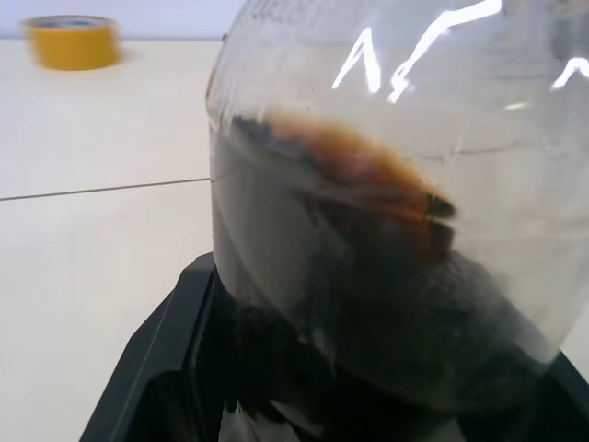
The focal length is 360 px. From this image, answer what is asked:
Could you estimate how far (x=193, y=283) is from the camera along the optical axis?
7.2cm

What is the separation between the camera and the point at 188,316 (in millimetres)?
65

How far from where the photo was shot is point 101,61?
0.39 m

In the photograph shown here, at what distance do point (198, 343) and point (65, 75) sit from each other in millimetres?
409

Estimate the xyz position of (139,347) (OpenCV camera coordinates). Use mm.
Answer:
(-27, 22, 62)

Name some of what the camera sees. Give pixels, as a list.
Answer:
- bottle [387,184]
- drink [369,305]

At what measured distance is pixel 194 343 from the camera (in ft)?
0.20

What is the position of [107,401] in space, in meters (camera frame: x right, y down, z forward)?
(-0.030, 0.029, 0.058)

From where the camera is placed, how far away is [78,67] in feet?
1.23

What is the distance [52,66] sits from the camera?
0.38 m

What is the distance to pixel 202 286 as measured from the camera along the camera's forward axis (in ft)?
0.23

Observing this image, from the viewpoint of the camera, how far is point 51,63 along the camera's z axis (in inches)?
14.89
